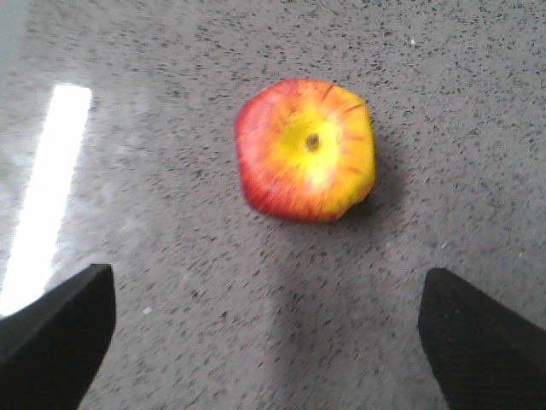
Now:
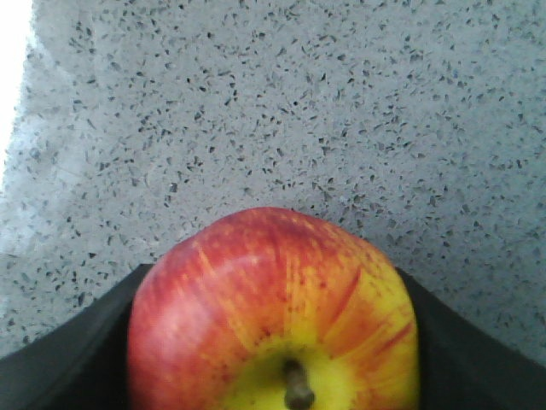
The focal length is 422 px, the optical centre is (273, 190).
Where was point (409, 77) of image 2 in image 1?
[383, 43]
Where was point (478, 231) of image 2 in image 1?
[437, 134]
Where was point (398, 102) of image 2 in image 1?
[378, 58]
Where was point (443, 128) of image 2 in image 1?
[408, 72]
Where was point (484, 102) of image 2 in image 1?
[432, 56]
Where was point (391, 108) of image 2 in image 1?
[373, 61]
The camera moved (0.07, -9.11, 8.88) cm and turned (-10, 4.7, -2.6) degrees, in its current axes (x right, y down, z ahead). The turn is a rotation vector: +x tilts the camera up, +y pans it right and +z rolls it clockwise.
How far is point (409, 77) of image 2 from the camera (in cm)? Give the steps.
Same point in image 1: (383, 43)
Lens distortion: small
Without the rotation = (383, 43) rotated by (10, -4.7, 2.6) degrees = (362, -37)
Disparity in y = -37 - 77 = -114 px
Pixels from centre = -37 - 190 = -227 px
Depth = (focal length * move down - pixels from centre * move ahead) / disparity = (422 * (-9.11) - (-227) * 8.88) / (-114) = (-3844.42 - (-2015.76)) / (-114) = -1828.66 / (-114) = 16.0 cm
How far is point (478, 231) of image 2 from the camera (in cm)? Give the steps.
Same point in image 1: (437, 134)
Lens distortion: small
Without the rotation = (437, 134) rotated by (10, -4.7, 2.6) degrees = (408, 66)
Disparity in y = 66 - 231 = -165 px
Pixels from centre = 66 - 190 = -124 px
Depth = (focal length * move down - pixels from centre * move ahead) / disparity = (422 * (-9.11) - (-124) * 8.88) / (-165) = (-3844.42 - (-1101.12)) / (-165) = -2743.3 / (-165) = 16.6 cm
